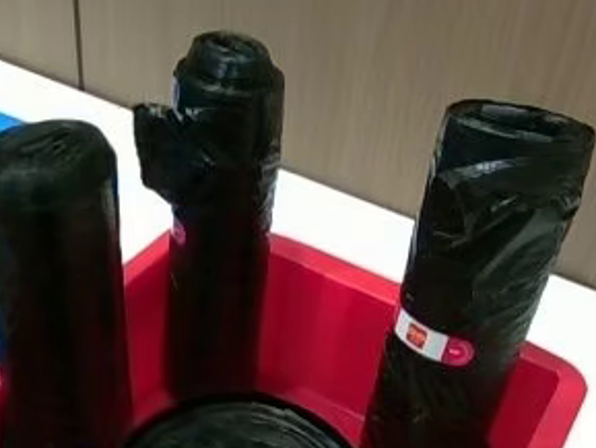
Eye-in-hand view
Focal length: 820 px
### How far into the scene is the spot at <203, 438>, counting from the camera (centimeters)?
It's about 13.3 cm away.

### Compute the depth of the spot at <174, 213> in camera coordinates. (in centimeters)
About 30.6 cm from the camera.

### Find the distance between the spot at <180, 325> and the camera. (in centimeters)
Maybe 33.3 cm.

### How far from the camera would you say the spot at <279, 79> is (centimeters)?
Estimated at 28.5 cm.

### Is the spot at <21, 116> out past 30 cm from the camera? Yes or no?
yes

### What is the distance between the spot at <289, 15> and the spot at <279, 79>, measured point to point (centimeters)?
Roughly 21.5 cm in a straight line.

